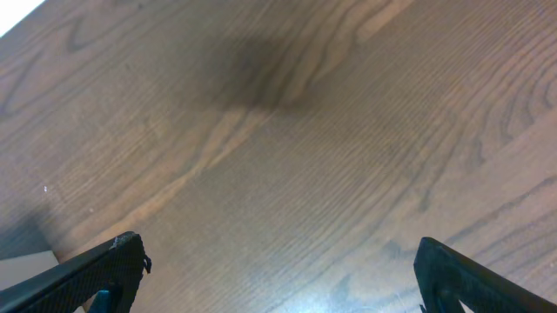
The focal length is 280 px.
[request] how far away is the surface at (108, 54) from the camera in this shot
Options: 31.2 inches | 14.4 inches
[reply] 14.4 inches
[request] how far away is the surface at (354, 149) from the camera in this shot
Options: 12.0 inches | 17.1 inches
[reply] 12.0 inches
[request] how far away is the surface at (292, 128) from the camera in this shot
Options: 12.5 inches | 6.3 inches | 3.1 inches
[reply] 12.5 inches
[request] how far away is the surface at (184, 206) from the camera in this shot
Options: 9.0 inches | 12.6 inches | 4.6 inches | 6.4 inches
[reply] 12.6 inches
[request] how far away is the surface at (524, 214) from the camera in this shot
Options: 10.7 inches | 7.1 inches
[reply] 10.7 inches
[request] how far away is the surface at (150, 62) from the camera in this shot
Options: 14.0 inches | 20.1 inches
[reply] 14.0 inches
